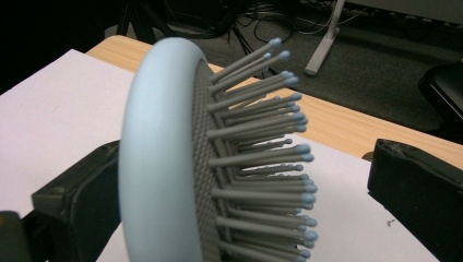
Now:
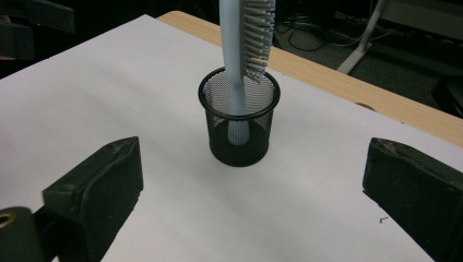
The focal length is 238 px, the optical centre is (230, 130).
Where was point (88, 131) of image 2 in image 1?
out of view
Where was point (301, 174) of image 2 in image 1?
out of view
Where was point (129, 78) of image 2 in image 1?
[50, 165]
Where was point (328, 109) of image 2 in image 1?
[340, 180]
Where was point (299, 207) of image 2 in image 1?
out of view
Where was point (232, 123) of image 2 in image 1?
out of view
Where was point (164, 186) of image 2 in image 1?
out of view
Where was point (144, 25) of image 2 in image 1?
[69, 67]
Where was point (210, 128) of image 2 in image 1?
out of view
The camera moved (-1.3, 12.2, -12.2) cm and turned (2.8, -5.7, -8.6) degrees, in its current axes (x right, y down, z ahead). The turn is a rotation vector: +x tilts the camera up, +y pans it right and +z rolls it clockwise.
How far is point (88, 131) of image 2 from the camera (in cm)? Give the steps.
Same point in image 1: out of view, so can't triangulate
Depth by eye ≈ 35.3 cm
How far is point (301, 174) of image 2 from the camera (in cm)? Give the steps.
Same point in image 1: out of view, so can't triangulate
Depth by eye ≈ 30.3 cm
